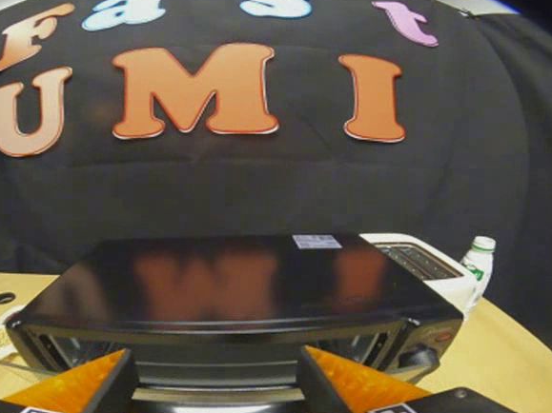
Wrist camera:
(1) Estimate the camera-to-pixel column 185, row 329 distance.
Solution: 18.0 centimeters
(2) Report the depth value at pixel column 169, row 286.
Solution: 24.5 centimeters
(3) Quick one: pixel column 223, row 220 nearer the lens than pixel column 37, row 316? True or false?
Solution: false
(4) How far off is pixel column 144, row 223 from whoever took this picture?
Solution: 76.8 centimeters
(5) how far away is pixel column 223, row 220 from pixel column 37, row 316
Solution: 61.9 centimeters
